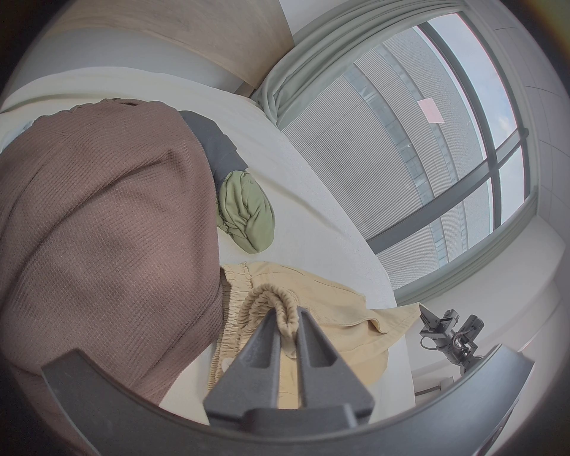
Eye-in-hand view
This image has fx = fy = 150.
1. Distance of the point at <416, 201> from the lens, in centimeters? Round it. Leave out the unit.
111
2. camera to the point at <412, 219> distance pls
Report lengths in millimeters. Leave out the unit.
1153
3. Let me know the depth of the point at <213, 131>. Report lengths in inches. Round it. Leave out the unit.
8
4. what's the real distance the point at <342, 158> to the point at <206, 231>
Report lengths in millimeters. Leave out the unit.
1186
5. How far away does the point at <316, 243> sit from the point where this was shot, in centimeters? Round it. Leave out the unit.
40
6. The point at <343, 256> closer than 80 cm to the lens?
Yes
